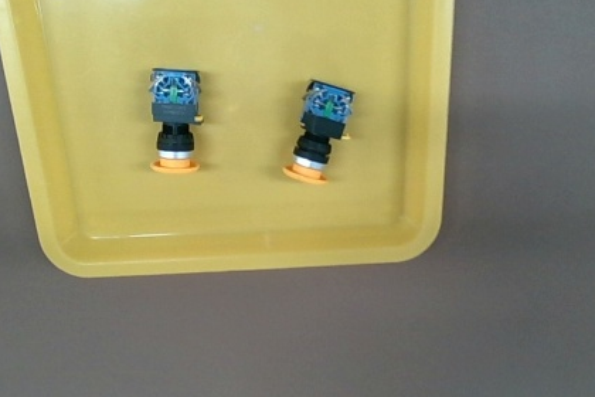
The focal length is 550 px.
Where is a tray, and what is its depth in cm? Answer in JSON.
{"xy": [242, 48], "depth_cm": 43.1}
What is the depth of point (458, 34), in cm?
42.9
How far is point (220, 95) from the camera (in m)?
0.44
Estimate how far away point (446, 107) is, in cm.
42.7
